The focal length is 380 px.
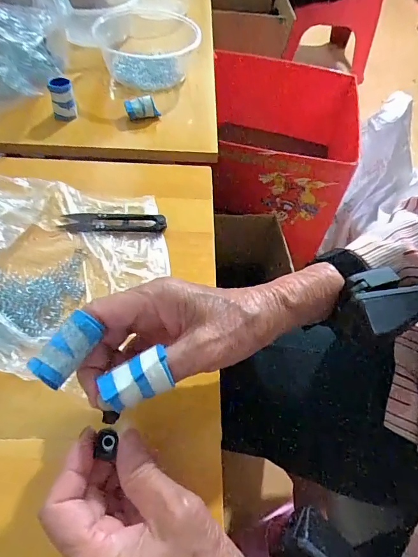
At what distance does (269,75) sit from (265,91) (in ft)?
0.151

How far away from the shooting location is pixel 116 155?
44.8cm

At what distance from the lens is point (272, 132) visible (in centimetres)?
104.4

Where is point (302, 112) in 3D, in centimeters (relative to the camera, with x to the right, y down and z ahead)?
(24.9, -44.0, 100.3)

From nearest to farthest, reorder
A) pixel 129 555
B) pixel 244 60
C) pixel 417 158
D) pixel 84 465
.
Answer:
1. pixel 129 555
2. pixel 84 465
3. pixel 244 60
4. pixel 417 158

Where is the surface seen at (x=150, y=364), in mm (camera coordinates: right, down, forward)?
(-32, 46, 205)

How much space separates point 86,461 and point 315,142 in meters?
1.063

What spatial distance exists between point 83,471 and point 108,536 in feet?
0.115

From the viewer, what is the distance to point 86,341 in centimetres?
20.6

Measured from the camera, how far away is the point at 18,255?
342 millimetres

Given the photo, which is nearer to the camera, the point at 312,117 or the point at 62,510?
the point at 62,510

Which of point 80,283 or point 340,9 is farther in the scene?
point 340,9

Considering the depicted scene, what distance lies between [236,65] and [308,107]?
214 millimetres

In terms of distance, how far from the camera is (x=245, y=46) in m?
1.236

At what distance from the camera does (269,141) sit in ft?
3.491

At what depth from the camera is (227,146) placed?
2.313 feet

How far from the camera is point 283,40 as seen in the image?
1.310 m

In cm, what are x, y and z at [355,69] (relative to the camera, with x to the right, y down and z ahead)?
(68.8, -98.2, 178.3)

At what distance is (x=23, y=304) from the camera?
0.308 m

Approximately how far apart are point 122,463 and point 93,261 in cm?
18.7

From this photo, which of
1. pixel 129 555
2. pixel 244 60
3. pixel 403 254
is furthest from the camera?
pixel 244 60

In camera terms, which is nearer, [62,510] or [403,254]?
[62,510]

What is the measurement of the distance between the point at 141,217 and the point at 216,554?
0.284m
